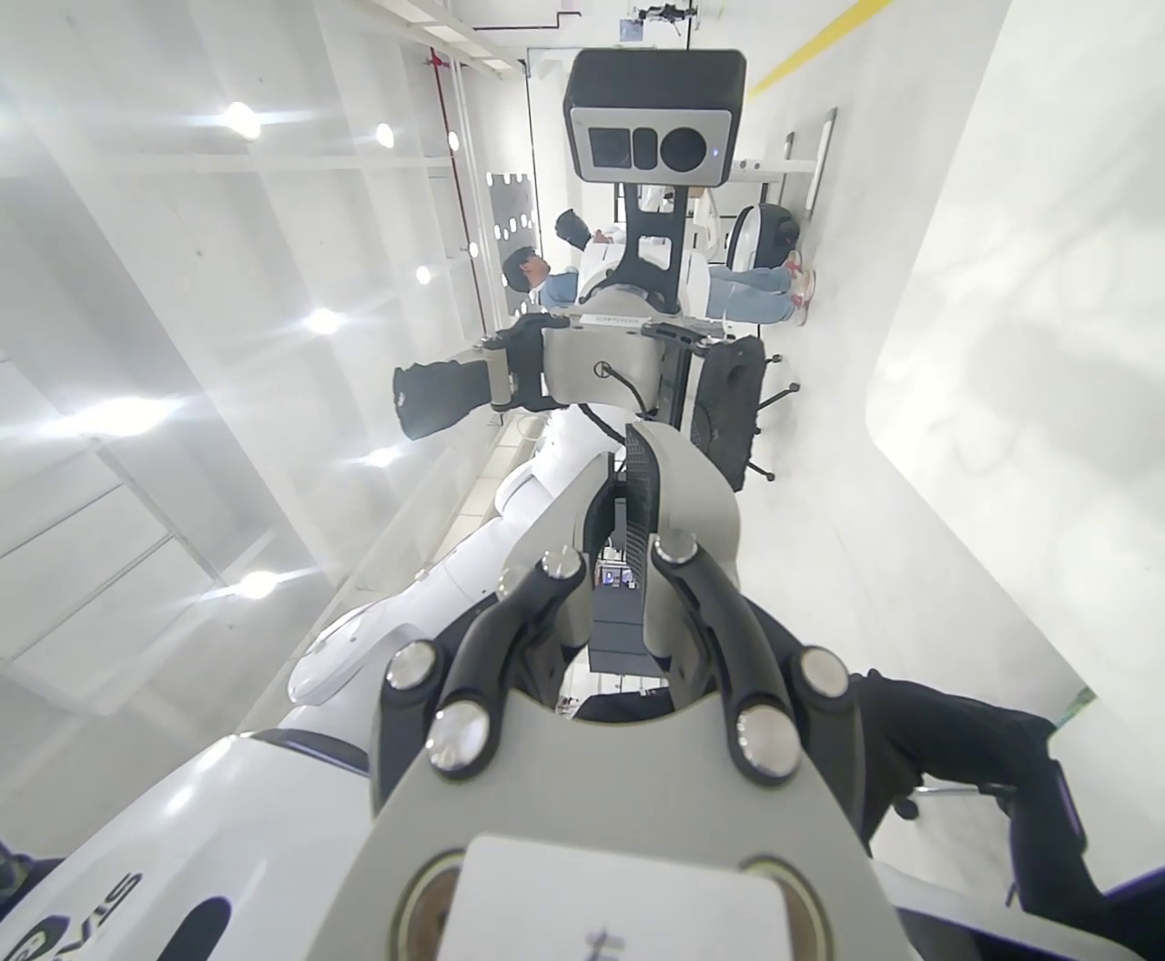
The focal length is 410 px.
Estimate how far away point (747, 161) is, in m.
2.253
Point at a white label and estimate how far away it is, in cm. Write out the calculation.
Pixel: (528, 899)
Opposite edges: (454, 898), (782, 898)
Apparent size = 782 - 454 = 328 px
Real size ≈ 3.5 cm
Depth = focal length * real size / apparent size = 410 * 3.5 / 328 = 4.4 cm
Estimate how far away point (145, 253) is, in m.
2.984
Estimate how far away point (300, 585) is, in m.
4.282
